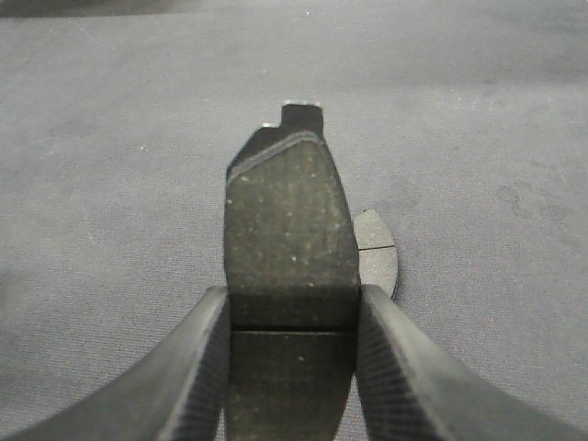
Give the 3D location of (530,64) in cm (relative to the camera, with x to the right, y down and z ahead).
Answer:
(31.9, -18.9, 61.3)

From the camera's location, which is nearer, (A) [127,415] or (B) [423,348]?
(A) [127,415]

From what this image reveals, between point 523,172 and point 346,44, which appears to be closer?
point 523,172

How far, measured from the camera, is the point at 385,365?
9.1 cm

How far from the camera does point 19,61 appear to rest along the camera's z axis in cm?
80.4

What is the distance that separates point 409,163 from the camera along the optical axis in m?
0.495

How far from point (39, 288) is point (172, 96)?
1.102ft

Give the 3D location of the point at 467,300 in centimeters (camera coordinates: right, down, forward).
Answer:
(14.1, 7.7, 36.8)

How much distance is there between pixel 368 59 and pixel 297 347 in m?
0.623

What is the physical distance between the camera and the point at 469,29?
0.706 m

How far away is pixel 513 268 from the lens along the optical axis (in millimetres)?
385

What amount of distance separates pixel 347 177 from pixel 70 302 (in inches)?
11.62

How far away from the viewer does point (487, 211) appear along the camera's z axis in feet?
1.418

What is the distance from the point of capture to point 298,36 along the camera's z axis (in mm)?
757

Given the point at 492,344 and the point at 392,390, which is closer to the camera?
the point at 392,390

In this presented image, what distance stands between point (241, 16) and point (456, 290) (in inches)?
26.14

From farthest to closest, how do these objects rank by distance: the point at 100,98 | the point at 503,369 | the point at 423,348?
the point at 100,98 → the point at 503,369 → the point at 423,348

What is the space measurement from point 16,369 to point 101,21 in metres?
0.739

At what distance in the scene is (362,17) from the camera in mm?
783

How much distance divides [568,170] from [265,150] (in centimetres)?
44.5

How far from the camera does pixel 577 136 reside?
1.630ft

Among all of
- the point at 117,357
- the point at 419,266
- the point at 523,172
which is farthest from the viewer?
the point at 523,172

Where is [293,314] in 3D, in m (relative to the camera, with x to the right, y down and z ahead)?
(0.000, 0.028, 0.116)
